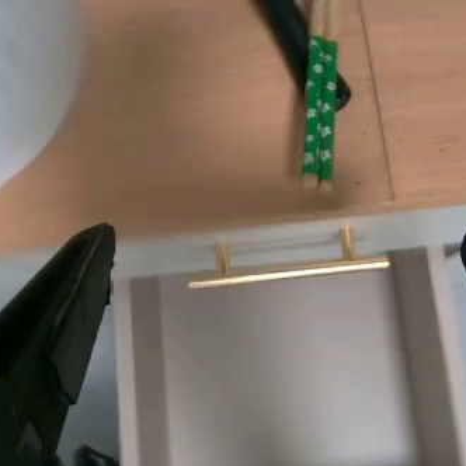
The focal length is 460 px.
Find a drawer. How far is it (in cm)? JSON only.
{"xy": [295, 397], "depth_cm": 59.3}
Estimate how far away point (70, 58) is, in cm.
25.1
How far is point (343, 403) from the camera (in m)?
0.588
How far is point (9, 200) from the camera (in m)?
0.237
